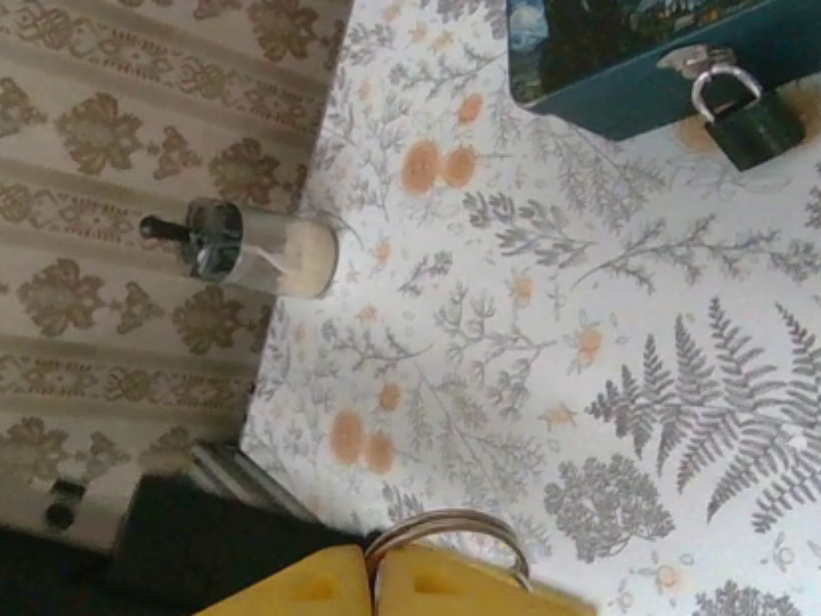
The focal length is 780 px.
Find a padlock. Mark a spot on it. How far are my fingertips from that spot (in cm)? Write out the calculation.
Where the fingertips would meet: pixel (372, 589), depth ≈ 9.3 cm
Padlock: pixel (752, 128), depth ≈ 34.0 cm
Forward = object depth − fingertip depth = 34.0 − 9.3 = 24.7 cm
Right of the fingertips ≈ 17.1 cm
Down from the fingertips ≈ -10.8 cm
Straight-line distance = √(forward² + right² + down²) = √(24.7² + 17.1² + (-10.8)²) = 31.9 cm
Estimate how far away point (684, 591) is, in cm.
35.6
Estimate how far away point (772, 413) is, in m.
0.337
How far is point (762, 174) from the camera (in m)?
0.356
